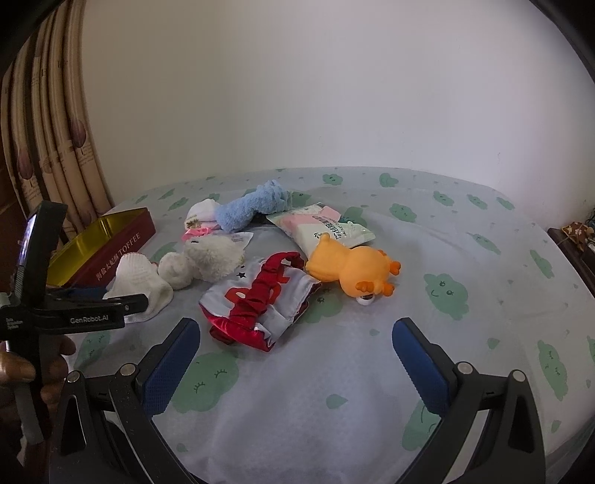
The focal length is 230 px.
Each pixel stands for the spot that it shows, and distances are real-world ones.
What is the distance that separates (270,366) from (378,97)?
55.9 cm

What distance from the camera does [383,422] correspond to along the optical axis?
11.1 cm

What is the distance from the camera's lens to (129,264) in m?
0.222

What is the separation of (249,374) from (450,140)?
0.622 m

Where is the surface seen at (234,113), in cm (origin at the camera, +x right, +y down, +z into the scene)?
(-16.1, -36.5, 50.6)

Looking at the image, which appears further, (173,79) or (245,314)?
(173,79)

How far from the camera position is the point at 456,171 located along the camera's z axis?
1.520 ft

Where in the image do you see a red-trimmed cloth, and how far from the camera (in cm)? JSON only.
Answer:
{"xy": [263, 301], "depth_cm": 17.4}

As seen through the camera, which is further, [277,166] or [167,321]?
[277,166]

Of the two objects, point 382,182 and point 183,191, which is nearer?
point 382,182

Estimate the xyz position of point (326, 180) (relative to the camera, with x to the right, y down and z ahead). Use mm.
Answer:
(67, -161, 491)

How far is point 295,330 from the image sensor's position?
7.25 inches

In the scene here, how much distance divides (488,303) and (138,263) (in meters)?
0.392

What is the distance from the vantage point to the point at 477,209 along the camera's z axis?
1.111ft

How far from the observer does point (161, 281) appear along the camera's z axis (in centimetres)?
22.0

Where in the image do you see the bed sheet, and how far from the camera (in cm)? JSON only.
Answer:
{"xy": [372, 372], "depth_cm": 14.4}

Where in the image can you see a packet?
[327,227]

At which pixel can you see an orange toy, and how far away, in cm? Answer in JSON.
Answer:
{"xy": [350, 268], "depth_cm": 19.1}

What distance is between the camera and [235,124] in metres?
0.525

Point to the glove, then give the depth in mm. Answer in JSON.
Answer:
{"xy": [143, 282], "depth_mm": 207}

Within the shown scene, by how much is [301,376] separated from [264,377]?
0.027 metres

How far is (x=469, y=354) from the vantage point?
13.4cm
